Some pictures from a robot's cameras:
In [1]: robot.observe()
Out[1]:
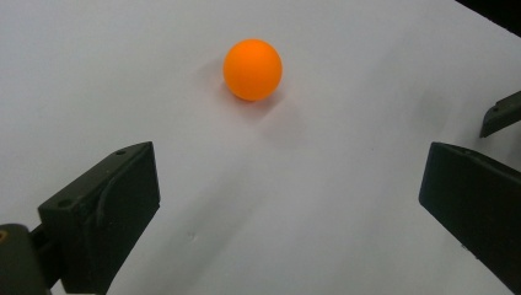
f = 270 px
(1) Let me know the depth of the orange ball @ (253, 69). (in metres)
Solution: 0.170
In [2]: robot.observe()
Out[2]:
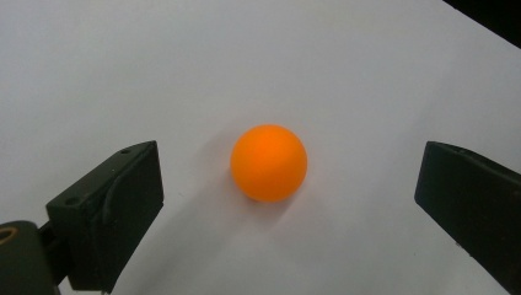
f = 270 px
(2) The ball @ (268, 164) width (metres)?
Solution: 0.039
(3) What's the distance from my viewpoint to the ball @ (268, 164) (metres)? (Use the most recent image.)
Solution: 0.129
